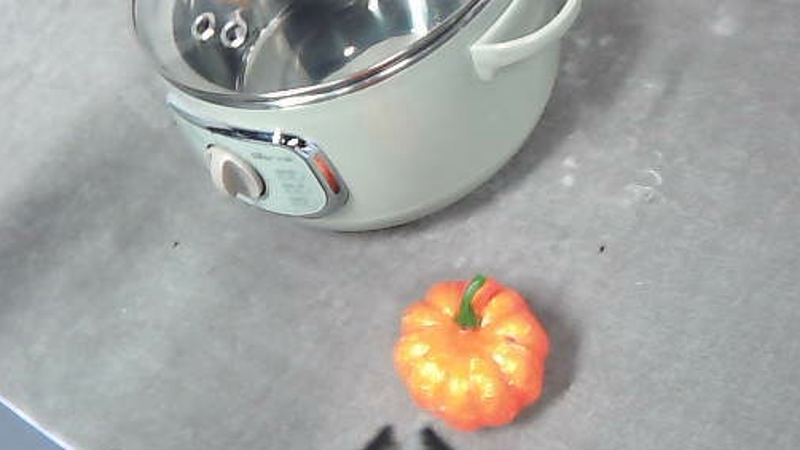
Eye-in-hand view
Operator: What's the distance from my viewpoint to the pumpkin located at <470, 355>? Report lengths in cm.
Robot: In camera coordinates, the pumpkin located at <470, 355> has a depth of 36.5 cm.
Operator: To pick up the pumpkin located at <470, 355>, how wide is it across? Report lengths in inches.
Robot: The pumpkin located at <470, 355> measures 3.1 in across.
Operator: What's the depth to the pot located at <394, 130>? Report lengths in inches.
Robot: Seen from the camera, the pot located at <394, 130> lies at a depth of 15.0 in.
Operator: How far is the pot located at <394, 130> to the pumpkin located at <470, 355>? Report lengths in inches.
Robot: The Euclidean distance from the pot located at <394, 130> to the pumpkin located at <470, 355> measures 4.9 in.
